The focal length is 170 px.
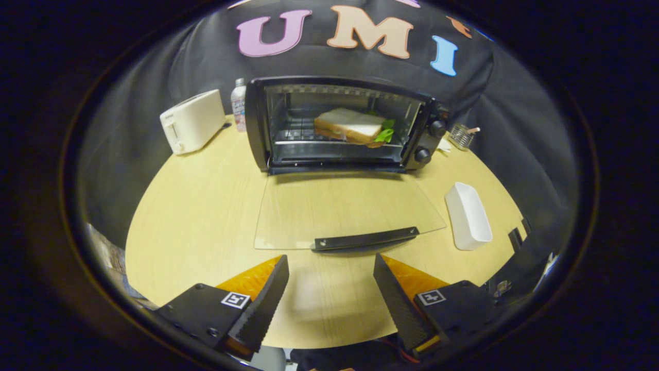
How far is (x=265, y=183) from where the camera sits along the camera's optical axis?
0.292 m

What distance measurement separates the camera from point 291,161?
289 mm

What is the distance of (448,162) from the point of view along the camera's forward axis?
428mm

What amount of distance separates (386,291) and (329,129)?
0.890 feet

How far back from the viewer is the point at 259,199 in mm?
265

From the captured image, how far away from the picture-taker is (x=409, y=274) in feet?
0.336

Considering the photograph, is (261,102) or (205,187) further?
(205,187)

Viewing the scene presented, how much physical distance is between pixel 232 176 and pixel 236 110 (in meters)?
0.256

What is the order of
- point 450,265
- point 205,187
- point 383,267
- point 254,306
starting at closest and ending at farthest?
point 254,306
point 383,267
point 450,265
point 205,187

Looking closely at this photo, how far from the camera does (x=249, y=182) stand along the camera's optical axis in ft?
0.950

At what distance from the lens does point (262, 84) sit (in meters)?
0.165

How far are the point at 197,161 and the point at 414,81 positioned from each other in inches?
34.94

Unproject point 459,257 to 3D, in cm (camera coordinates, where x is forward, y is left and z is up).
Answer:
(20.4, -21.1, -12.5)

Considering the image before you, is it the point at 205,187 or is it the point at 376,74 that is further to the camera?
the point at 376,74

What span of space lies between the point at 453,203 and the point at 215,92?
2.390 feet

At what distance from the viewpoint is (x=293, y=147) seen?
0.998 ft

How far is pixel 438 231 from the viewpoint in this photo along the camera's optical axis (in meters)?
0.244

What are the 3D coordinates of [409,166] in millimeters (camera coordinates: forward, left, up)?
(317, -154, 61)

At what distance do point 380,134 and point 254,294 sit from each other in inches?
11.21

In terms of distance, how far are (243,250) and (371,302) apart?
0.183m

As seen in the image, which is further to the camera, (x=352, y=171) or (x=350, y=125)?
(x=352, y=171)

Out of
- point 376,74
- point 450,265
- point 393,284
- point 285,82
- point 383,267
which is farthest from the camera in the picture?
point 376,74

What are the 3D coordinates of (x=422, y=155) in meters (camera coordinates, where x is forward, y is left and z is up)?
(0.287, -0.171, 0.082)
